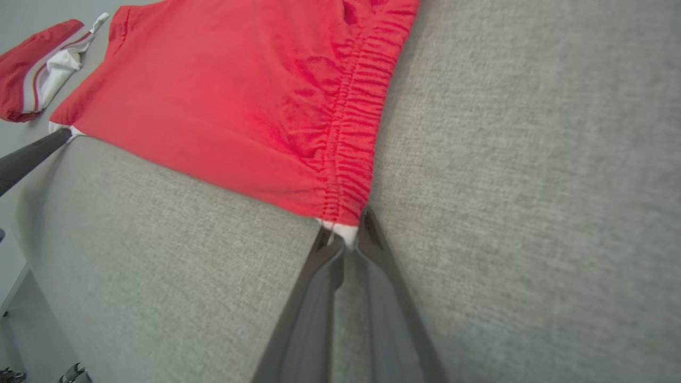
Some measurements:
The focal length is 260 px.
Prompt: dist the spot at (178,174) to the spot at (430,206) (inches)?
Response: approx. 5.1 inches

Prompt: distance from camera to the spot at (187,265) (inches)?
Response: approx. 4.6 inches

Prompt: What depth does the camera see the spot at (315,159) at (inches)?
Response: approx. 4.1 inches

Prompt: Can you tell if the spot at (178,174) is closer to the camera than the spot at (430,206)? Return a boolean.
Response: false

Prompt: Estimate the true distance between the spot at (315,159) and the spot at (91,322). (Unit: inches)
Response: approx. 6.1 inches

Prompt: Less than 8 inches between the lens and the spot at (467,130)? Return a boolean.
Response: true

